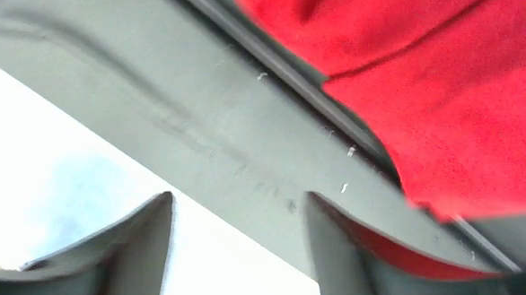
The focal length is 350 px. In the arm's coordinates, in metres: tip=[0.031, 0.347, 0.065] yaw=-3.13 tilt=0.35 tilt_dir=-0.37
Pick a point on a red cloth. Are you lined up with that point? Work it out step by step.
Red cloth: pixel (411, 21)
Where the gripper would land: (270, 124)
Gap right in the picture ≈ 0.052 m
Gap up in the picture ≈ 0.063 m
Picture right, in the arm's axes = (cos(yaw), sin(yaw)) = (cos(-3.13), sin(-3.13)) = (-1.000, -0.012)
Picture up, in the arm's axes = (-sin(yaw), cos(yaw)) = (0.012, -1.000)
Move = gap right × picture right + gap up × picture up = 0.052 × (-1.000, -0.012) + 0.063 × (0.012, -1.000) = (-0.051, -0.064) m
Target = tip + move = (0.031, 0.347) + (-0.051, -0.064) = (-0.020, 0.283) m
Length of the move = √((-0.051)² + (-0.064)²) = 0.082 m
Lined up (within 0.02 m)? 0.082 ≥ 0.02, so no
